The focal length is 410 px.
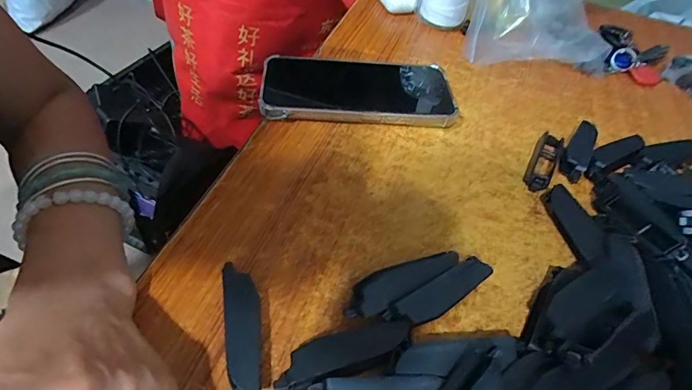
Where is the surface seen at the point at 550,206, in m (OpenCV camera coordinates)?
(0.151, 0.008, 0.303)

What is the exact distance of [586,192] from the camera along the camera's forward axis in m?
0.326

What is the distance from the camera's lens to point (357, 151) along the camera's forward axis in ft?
1.069

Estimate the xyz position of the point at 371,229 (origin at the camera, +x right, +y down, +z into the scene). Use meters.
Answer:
(0.017, 0.023, 0.277)

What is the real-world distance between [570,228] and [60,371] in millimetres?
299

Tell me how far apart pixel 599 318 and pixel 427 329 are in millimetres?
87

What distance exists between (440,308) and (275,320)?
91 mm

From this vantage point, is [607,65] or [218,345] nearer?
[218,345]

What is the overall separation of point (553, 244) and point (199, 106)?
570mm

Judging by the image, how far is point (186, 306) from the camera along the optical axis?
226 millimetres

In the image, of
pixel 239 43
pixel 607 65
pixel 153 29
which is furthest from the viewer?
pixel 153 29

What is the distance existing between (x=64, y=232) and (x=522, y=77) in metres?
0.420

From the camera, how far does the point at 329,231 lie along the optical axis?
0.894 ft

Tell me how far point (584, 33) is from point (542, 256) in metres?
0.313

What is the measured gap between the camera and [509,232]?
28.7cm

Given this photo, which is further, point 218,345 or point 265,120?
point 265,120

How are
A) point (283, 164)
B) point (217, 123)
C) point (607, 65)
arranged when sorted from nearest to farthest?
point (283, 164) < point (607, 65) < point (217, 123)

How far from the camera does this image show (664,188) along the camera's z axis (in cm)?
31.8

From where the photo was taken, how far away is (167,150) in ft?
2.232

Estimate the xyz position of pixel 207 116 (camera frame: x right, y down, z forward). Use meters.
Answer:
(-0.224, -0.127, 0.662)

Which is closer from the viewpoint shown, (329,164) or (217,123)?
(329,164)

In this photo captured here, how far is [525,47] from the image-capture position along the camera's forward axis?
0.463 m

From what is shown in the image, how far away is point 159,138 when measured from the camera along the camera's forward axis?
677 mm
